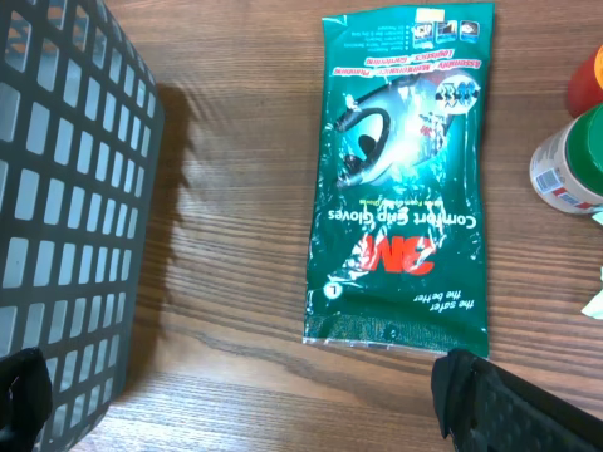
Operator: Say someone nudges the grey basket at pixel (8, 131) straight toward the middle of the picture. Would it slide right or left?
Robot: right
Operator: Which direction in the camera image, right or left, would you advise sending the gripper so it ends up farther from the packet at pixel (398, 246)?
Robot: left
